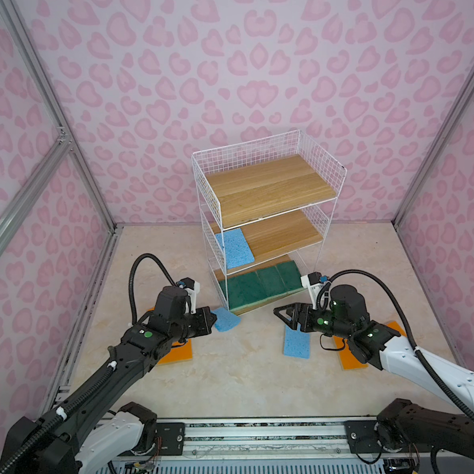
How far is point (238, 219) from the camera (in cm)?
66.3
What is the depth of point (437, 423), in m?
0.555
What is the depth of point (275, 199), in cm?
70.8
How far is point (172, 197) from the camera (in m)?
1.166
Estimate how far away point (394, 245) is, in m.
1.170
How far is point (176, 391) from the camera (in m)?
0.831
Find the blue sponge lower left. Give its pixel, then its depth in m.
(237, 251), 0.804 m
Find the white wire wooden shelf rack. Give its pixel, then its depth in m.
(262, 202), 0.700 m
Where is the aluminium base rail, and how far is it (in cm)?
(327, 438), 76.2 cm
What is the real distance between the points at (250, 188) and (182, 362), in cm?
53.3
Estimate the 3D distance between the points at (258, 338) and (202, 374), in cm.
19.4
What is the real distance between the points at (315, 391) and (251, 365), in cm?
19.0
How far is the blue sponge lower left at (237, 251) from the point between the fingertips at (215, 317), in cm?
19.2
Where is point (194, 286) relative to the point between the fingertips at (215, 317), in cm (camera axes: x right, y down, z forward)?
-5.0, -9.1, -5.2
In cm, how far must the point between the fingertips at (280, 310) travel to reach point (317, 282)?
13.4
